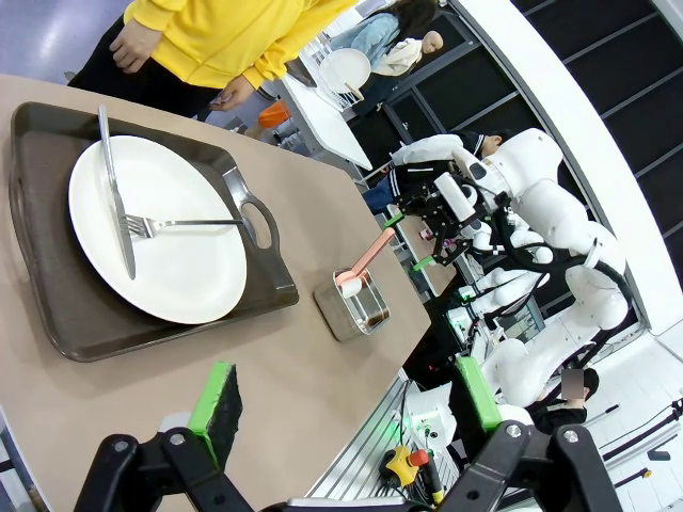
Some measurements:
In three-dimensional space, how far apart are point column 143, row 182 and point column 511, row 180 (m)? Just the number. 0.564
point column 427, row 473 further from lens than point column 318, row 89 No.
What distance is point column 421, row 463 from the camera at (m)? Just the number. 0.800
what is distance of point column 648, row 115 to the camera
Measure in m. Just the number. 2.997
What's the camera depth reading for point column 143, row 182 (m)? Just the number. 0.427
